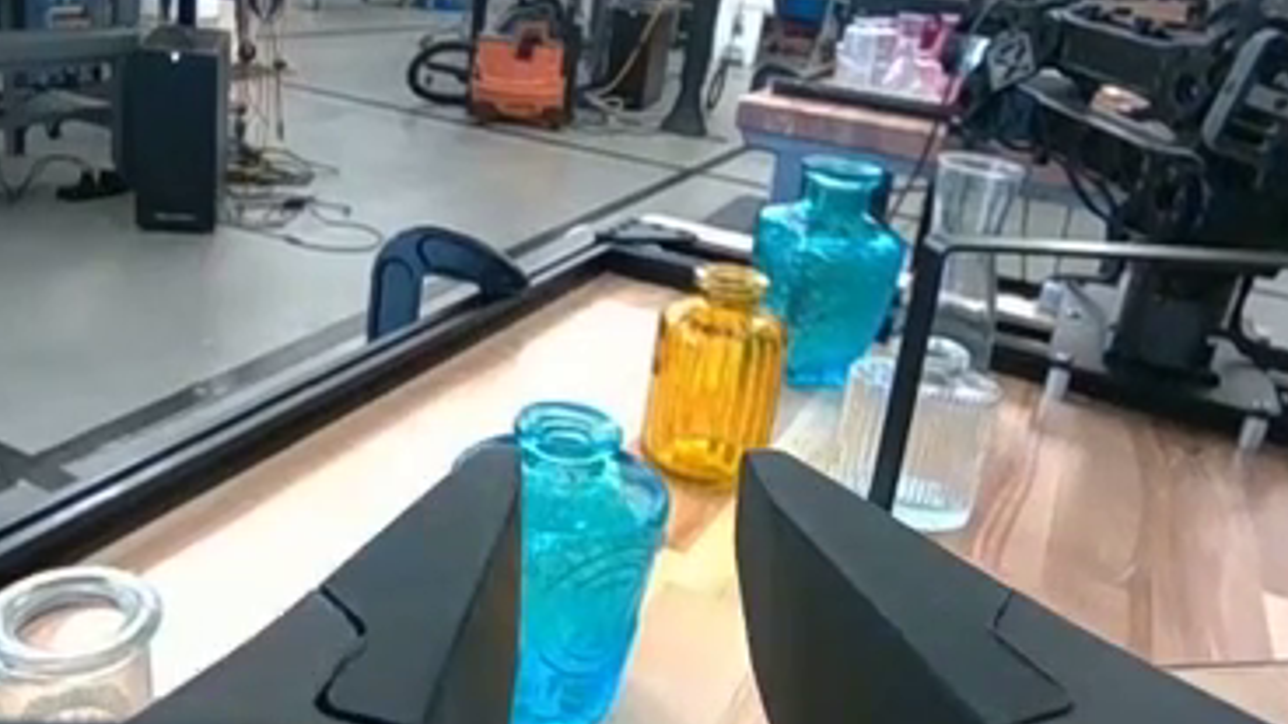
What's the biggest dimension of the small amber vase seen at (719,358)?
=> About 10.2 cm, I think.
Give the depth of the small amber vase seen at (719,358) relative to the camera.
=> Looks like 51.8 cm.
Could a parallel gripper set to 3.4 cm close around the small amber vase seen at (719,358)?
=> No
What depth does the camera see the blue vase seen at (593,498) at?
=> Around 33.9 cm.
